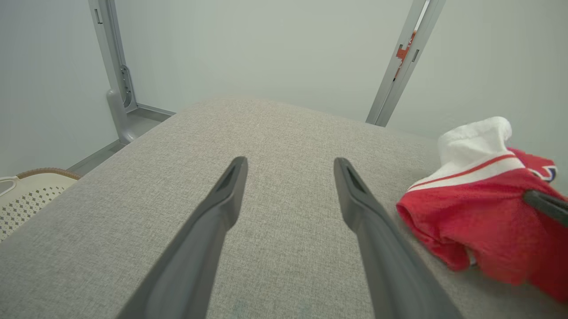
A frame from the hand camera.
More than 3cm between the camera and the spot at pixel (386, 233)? yes
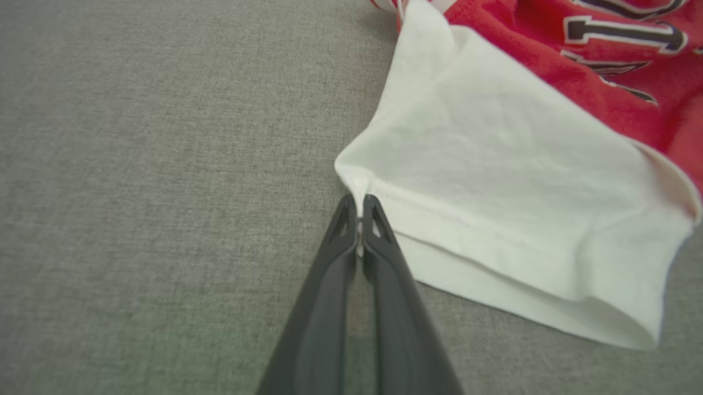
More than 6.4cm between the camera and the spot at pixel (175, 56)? yes
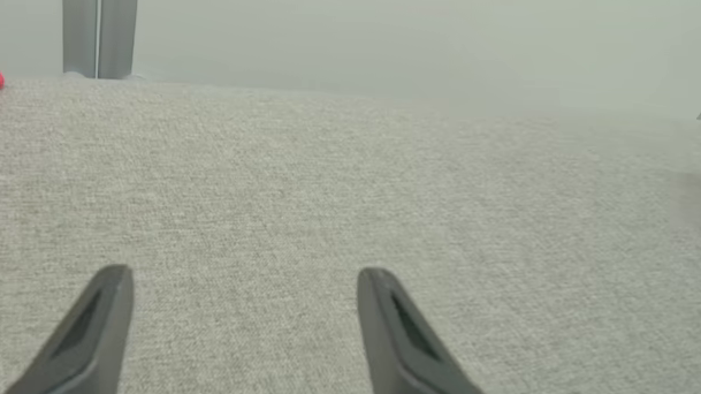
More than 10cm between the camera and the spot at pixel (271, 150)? yes
